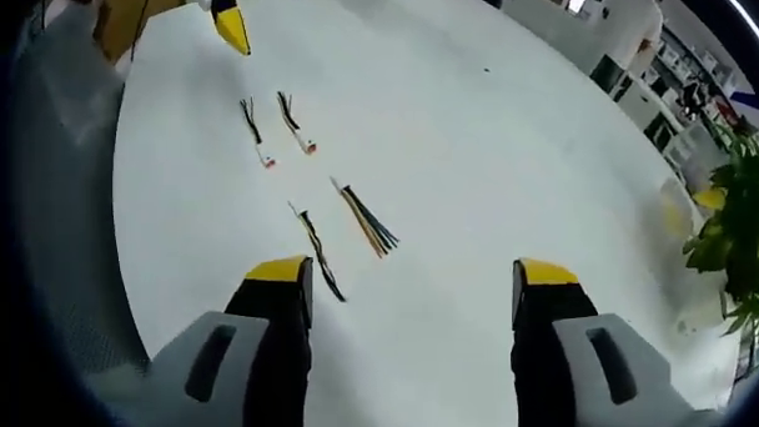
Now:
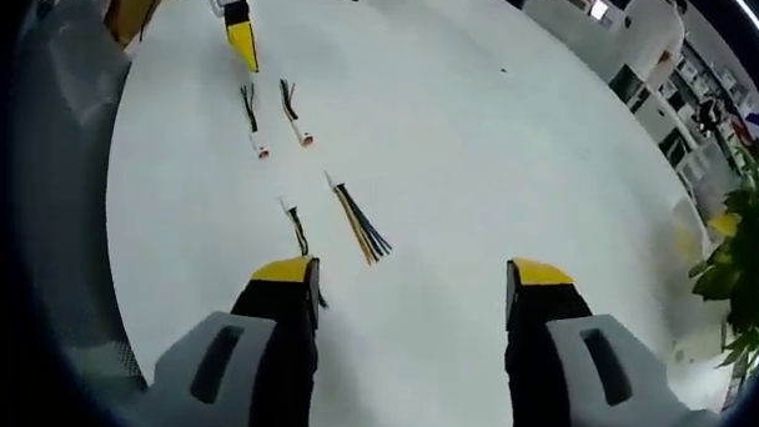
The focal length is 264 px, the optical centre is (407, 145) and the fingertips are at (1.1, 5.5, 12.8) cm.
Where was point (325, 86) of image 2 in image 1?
[318, 95]
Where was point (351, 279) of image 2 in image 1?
[360, 274]
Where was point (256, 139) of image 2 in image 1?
[261, 150]
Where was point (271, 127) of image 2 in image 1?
[274, 138]
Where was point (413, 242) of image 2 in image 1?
[417, 236]
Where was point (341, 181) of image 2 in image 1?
[347, 184]
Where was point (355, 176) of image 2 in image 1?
[359, 178]
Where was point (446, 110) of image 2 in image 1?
[436, 112]
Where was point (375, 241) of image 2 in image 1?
[383, 237]
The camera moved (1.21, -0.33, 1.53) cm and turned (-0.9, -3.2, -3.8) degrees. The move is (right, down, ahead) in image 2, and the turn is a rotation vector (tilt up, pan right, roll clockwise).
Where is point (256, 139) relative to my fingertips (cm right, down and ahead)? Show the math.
In image 1: (261, 150)
Lens distortion: large, but it has little effect on this depth
Without the rotation = (261, 150) rotated by (0.9, 3.2, 3.8) degrees = (280, 137)
Disparity in x = 280 - 256 = 24 px
Pixels from centre = 280 - 407 = -127 px
Depth = (focal length · move right - pixels from centre · move ahead) / disparity = (264 · 1.21 - (-127) · 1.53) / 24 = (319.44 - (-194.31)) / 24 = 513.75 / 24 = 21.4 cm
Right of the camera ≈ -13.9 cm
Down from the camera ≈ -0.6 cm
From the fingertips = (right, down, depth) - fingertips = (-13.9, -0.6, 21.4) - (1.1, 5.5, 12.8) = (-15.0, -6.1, 8.6) cm
Between the fingers? no
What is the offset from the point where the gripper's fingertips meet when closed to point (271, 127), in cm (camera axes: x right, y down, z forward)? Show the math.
In image 1: (274, 138)
Lens distortion: small
Without the rotation = (274, 138) rotated by (0.9, 3.2, 3.8) degrees = (293, 126)
Disparity in x = 293 - 271 = 22 px
Pixels from centre = 293 - 407 = -114 px
Depth = (focal length · move right - pixels from centre · move ahead) / disparity = (264 · 1.21 - (-114) · 1.53) / 22 = (319.44 - (-174.42)) / 22 = 493.86 / 22 = 22.4 cm
Right of the camera ≈ -12.8 cm
Down from the camera ≈ -1.7 cm
From the fingertips = (right, down, depth) - fingertips = (-12.8, -1.7, 22.4) - (1.1, 5.5, 12.8) = (-13.9, -7.2, 9.6) cm
Between the fingers? no
